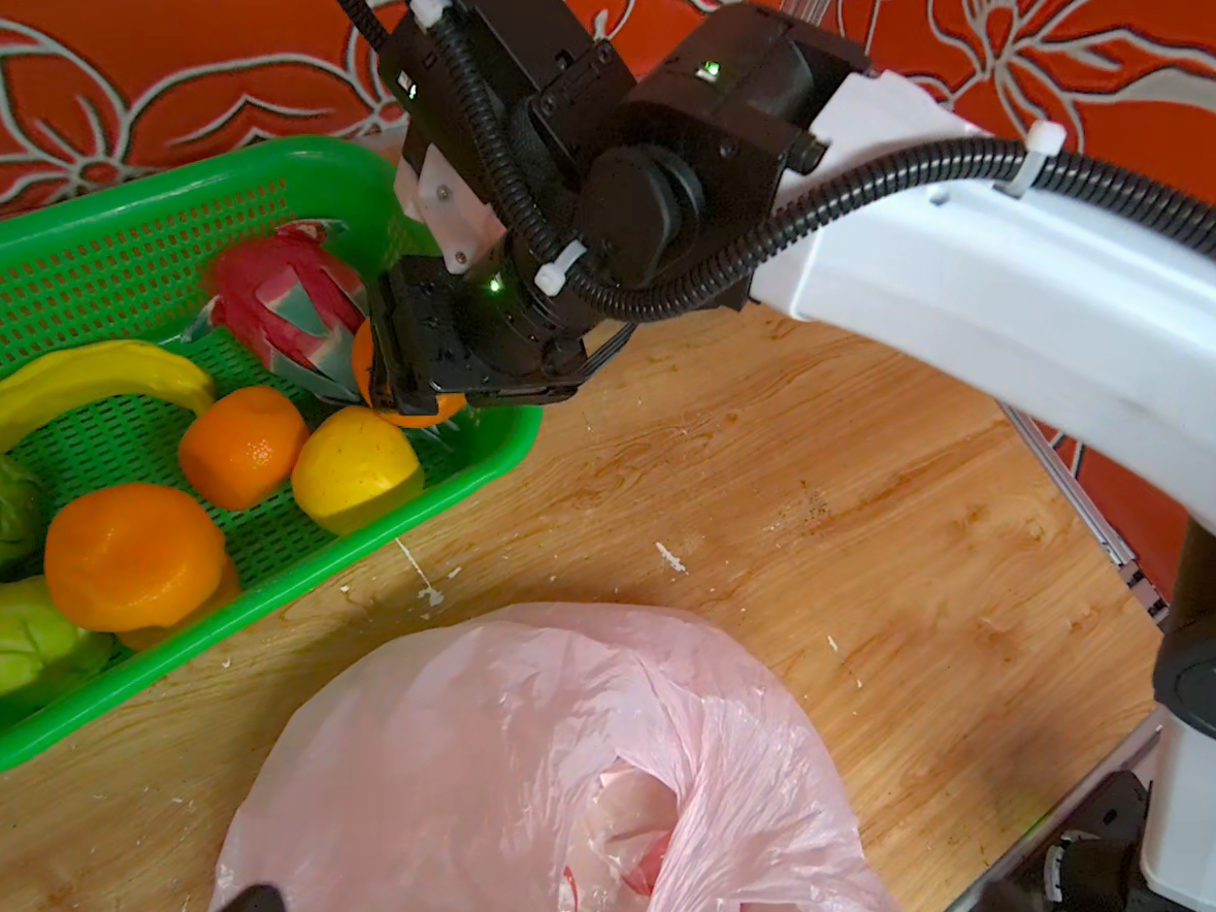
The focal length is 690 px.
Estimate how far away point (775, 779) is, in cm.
38.8
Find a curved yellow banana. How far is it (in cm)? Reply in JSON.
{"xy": [62, 382], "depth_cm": 43.5}
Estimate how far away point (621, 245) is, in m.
0.230
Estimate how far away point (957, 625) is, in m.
0.565
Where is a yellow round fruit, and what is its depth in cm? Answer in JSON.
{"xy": [357, 473], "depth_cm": 41.6}
